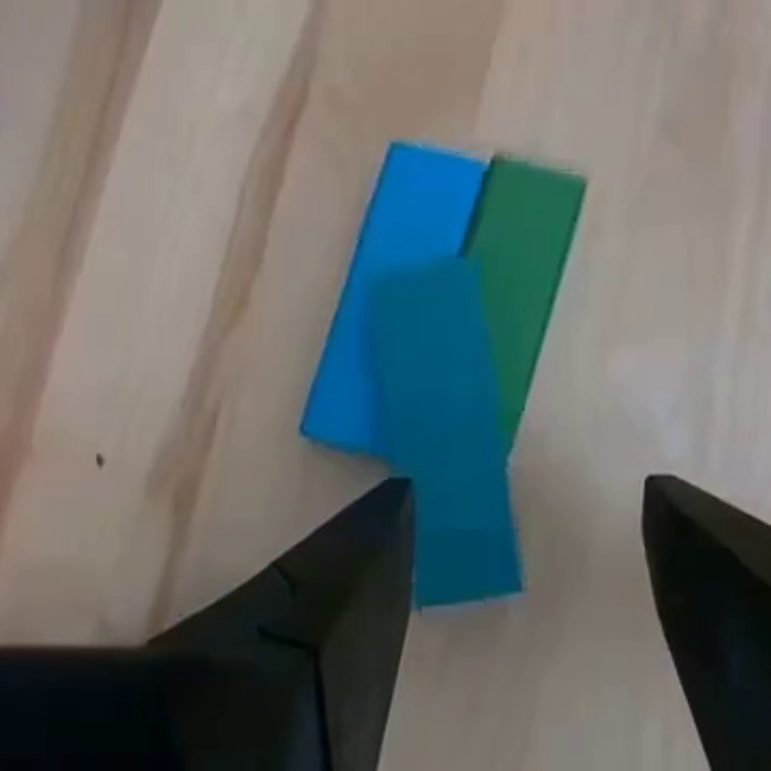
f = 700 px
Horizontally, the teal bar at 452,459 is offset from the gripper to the left.
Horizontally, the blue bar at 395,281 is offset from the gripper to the left.
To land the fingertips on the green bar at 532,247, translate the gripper 0.6 cm right, 2.9 cm up and 6.8 cm forward.
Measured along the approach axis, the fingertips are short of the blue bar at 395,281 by 5.3 cm.
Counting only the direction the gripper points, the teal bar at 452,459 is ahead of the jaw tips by 3.4 cm.
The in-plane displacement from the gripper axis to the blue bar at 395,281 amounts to 2.5 cm left and 2.5 cm up.
